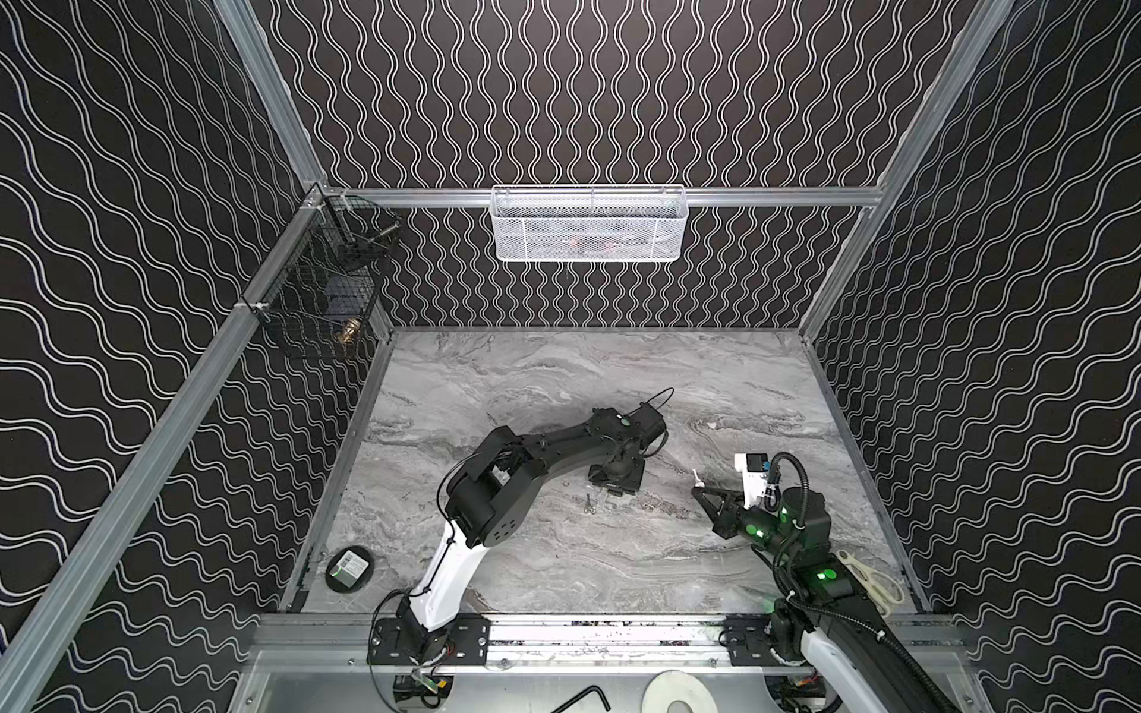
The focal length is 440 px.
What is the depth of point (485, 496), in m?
0.544
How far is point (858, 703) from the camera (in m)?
0.558
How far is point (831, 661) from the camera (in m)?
0.600
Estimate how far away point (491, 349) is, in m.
1.196
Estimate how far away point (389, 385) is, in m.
1.115
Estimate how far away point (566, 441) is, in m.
0.611
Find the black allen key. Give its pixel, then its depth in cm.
(593, 687), 71.4 cm
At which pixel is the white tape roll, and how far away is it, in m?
(668, 686), 0.711 m
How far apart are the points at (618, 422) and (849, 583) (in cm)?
38.3
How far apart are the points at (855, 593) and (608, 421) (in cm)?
40.3
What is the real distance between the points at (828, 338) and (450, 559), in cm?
109.6
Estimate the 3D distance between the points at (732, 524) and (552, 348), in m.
0.651
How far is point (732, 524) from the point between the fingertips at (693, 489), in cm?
10.7
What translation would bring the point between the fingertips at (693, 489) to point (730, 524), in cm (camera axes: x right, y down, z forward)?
3.3, 3.3, -9.8
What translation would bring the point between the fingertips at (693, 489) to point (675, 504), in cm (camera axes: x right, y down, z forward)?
-1.0, 5.9, 10.6
